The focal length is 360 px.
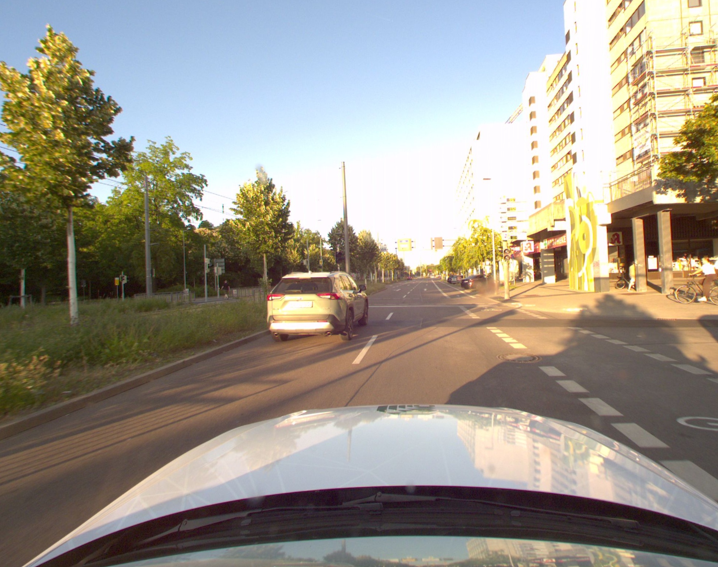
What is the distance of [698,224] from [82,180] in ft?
118

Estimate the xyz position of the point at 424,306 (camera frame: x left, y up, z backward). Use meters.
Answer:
(-3.28, -1.13, -17.32)

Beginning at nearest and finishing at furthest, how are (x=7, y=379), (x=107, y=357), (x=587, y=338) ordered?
(x=7, y=379), (x=107, y=357), (x=587, y=338)

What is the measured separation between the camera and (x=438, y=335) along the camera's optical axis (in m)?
8.61

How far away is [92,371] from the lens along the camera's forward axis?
620 cm

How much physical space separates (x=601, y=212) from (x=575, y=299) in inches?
271

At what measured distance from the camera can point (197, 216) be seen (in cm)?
5508

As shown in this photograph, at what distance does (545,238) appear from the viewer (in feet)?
110

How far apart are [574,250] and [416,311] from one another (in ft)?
51.2

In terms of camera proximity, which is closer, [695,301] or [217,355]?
[217,355]

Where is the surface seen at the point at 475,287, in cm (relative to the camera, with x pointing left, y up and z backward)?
(-1252, -47, -3672)

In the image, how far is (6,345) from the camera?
6.23 meters

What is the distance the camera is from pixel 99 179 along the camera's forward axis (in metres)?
8.76

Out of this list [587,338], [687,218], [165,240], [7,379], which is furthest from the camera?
[165,240]

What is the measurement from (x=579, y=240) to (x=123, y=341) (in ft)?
81.6

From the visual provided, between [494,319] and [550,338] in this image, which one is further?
[494,319]

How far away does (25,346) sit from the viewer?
20.3ft

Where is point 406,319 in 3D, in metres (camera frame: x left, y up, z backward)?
(-1.69, -1.21, -12.09)

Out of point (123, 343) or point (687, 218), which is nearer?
point (123, 343)

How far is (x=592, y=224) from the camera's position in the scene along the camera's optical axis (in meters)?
20.5

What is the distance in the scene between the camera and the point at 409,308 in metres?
17.0

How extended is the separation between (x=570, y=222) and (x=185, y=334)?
2517 centimetres

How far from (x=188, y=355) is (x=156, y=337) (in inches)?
48.5
